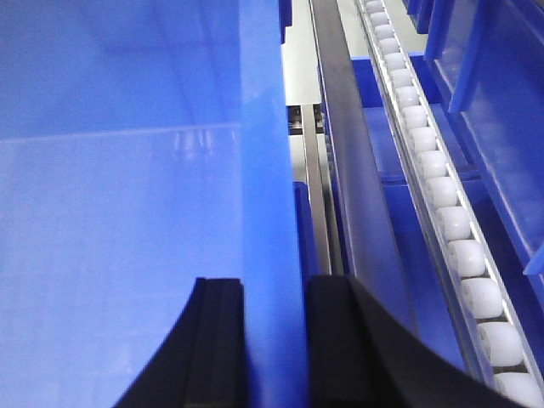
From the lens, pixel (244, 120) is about 0.138 meters away.
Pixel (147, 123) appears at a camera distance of 0.310 meters.
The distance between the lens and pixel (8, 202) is 0.299 meters.
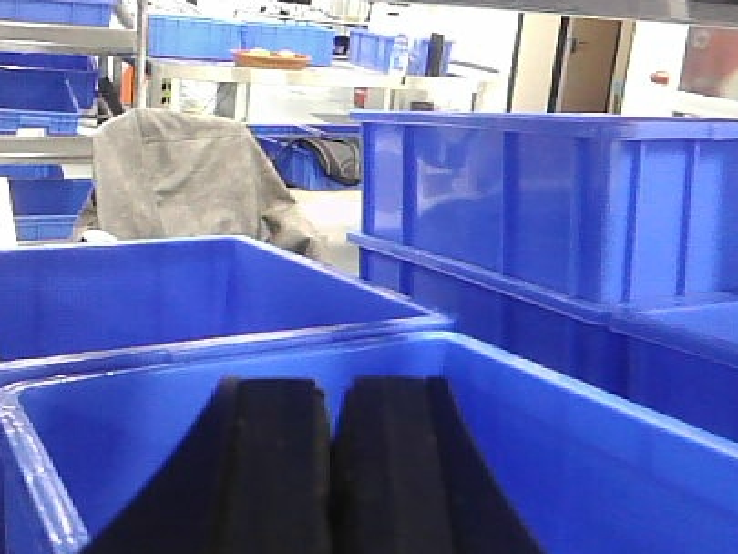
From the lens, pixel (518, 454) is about 0.591 meters away.
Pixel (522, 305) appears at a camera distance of 0.848 meters.
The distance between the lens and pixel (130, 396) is 0.556 meters.
